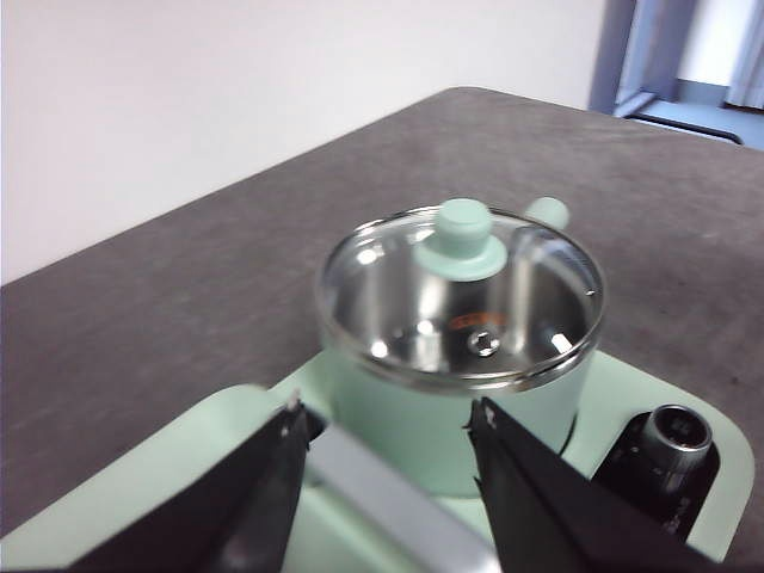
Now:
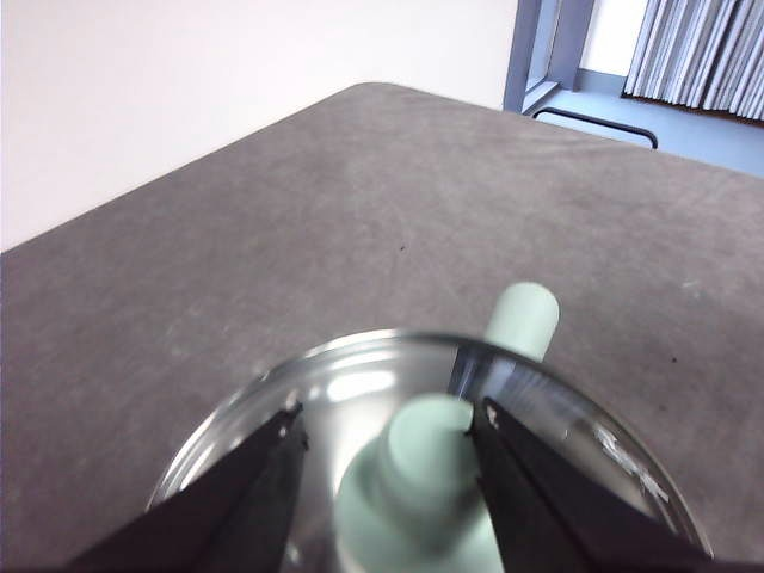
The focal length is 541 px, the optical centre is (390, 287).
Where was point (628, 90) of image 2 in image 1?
[730, 100]
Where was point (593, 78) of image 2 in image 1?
[692, 88]
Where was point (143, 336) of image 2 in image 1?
[288, 253]
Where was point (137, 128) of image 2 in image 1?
[282, 118]
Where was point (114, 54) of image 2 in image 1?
[270, 63]
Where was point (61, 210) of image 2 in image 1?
[228, 176]
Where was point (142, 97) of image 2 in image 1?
[287, 95]
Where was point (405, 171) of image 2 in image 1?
[482, 153]
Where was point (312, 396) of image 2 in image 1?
[403, 239]
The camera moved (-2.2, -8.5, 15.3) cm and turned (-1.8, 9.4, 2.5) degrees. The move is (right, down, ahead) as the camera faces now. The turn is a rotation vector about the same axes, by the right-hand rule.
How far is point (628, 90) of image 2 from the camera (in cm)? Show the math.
In image 1: (730, 100)
Lens distortion: small
Without the rotation = (730, 100) rotated by (1.8, -9.4, -2.5) degrees = (612, 85)
Shift in x = 612 - 628 = -16 px
Pixels from centre = 612 - 390 = 222 px
Depth = (focal length × move right - pixels from centre × move ahead) / shift = (541 × (-2.2) - 222 × 15.3) / (-16) = (-1190.2 - 3396.6) / (-16) = -4586.8 / (-16) = 286.7 cm
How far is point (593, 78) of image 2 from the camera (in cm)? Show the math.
In image 1: (692, 88)
Lens distortion: small
Without the rotation = (692, 88) rotated by (1.8, -9.4, -2.5) degrees = (579, 73)
Shift in x = 579 - 593 = -14 px
Pixels from centre = 579 - 390 = 189 px
Depth = (focal length × move right - pixels from centre × move ahead) / shift = (541 × (-2.2) - 189 × 15.3) / (-14) = (-1190.2 - 2891.7) / (-14) = -4081.9 / (-14) = 291.6 cm
